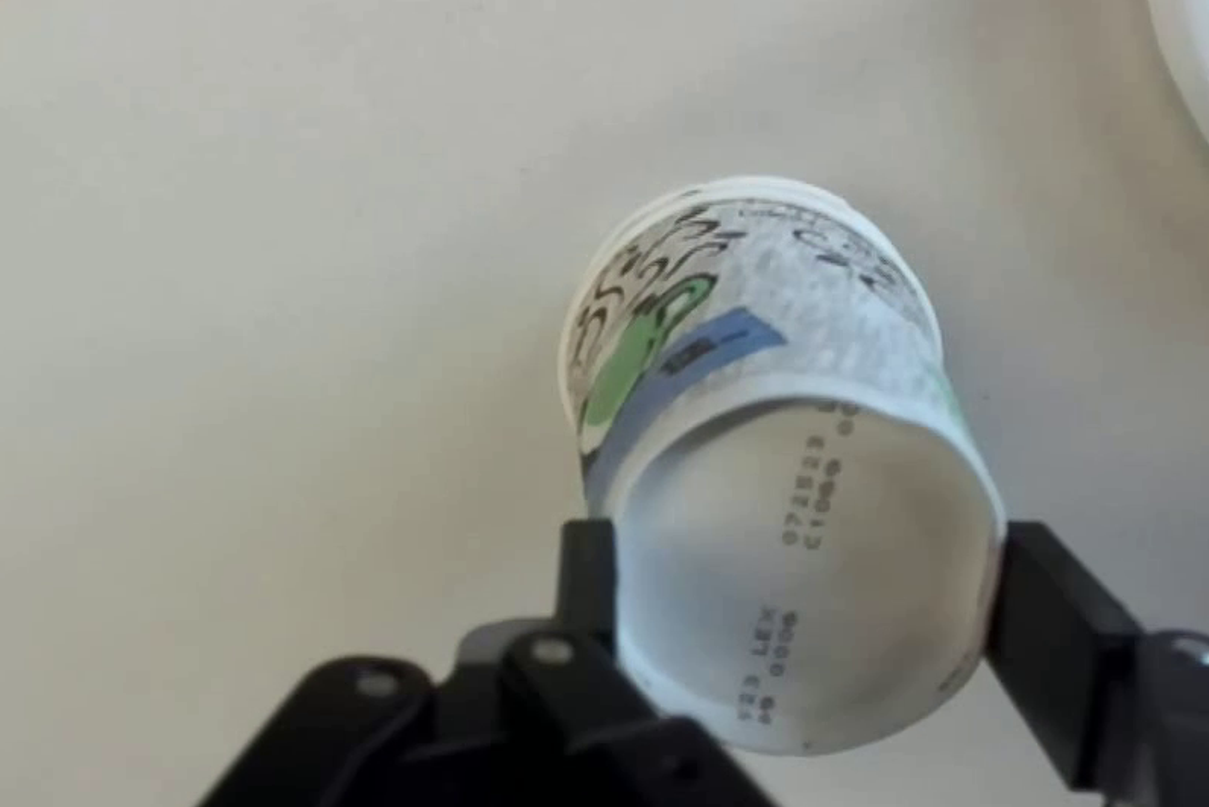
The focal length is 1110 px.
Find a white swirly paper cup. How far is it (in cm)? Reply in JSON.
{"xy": [787, 481], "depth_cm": 15.4}
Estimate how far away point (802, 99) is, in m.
0.281
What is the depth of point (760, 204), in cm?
25.5
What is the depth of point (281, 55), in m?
0.281
